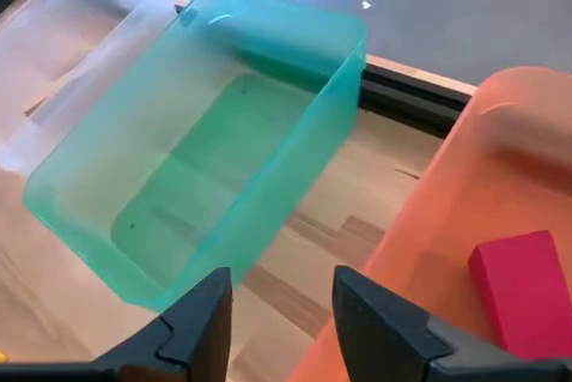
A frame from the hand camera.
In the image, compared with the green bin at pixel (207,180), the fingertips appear lower.
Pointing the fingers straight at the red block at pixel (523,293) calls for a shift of 4.3in right and 1.4in down.
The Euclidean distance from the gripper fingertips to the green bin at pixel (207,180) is 6.8in.
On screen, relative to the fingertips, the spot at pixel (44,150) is higher.
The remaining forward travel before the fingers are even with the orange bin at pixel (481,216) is 3.9in.
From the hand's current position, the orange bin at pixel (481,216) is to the right.
